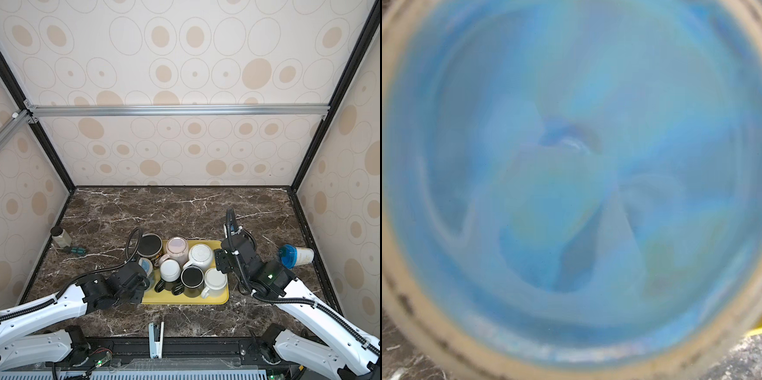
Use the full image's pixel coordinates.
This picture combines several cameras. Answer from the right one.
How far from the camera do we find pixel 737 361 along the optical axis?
6.41 inches

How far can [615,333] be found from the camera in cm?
5.9

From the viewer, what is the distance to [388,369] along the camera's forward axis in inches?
6.44

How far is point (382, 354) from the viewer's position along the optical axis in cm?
16.4

